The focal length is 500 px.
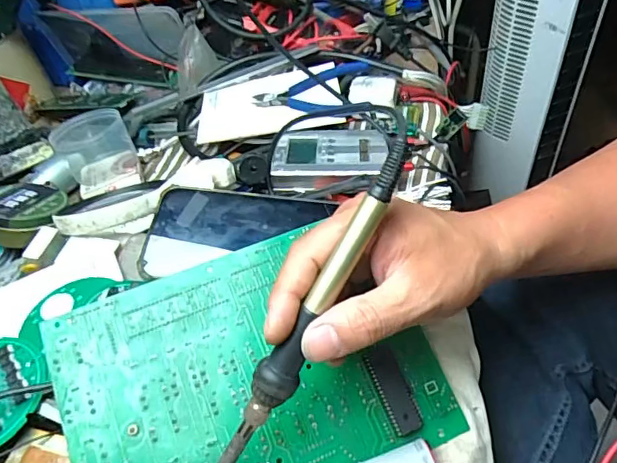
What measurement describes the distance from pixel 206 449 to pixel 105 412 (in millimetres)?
62

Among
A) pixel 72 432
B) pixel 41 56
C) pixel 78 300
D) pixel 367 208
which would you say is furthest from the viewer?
pixel 41 56

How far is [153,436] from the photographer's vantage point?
293 mm

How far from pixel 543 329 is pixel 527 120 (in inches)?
18.01

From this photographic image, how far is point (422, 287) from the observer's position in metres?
0.247

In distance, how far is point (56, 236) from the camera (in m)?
0.400

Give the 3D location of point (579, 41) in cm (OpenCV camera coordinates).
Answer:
(35.0, -24.5, 62.2)

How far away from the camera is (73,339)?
1.010ft

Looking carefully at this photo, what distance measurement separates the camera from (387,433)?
304mm

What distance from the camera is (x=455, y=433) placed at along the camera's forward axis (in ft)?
1.011

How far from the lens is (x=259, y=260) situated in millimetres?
335

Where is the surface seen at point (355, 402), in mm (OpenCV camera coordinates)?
(30, 105, 311)

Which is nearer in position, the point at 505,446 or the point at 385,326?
the point at 385,326

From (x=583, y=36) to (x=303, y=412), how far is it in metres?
0.595

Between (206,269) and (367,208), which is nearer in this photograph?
(367,208)

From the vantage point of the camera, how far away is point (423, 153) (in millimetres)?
484

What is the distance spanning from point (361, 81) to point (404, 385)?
0.329 metres

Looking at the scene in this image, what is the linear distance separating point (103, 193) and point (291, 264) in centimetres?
27.6

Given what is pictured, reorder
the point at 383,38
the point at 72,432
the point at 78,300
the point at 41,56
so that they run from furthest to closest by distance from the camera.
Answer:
the point at 41,56
the point at 383,38
the point at 78,300
the point at 72,432

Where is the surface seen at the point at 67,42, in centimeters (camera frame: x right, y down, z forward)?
(-27.1, -21.3, 56.9)

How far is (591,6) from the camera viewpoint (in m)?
0.590

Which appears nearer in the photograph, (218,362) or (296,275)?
(296,275)

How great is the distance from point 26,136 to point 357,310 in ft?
1.545
